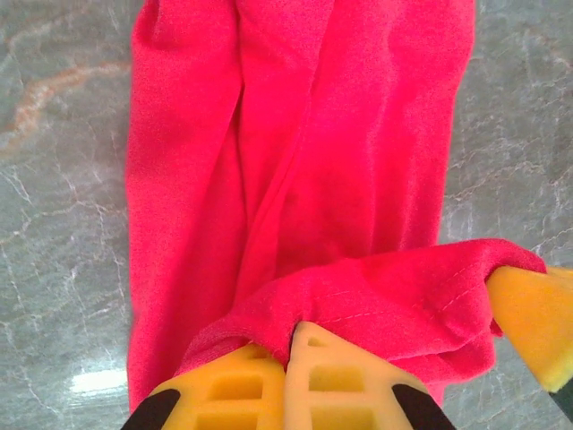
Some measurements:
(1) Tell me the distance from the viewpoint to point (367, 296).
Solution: It's 107mm away.
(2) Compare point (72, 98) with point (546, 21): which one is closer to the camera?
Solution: Point (72, 98), by the look of it.
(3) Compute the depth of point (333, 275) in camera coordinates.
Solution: Estimated at 111mm.
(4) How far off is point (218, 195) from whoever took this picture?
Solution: Somewhere near 147mm.
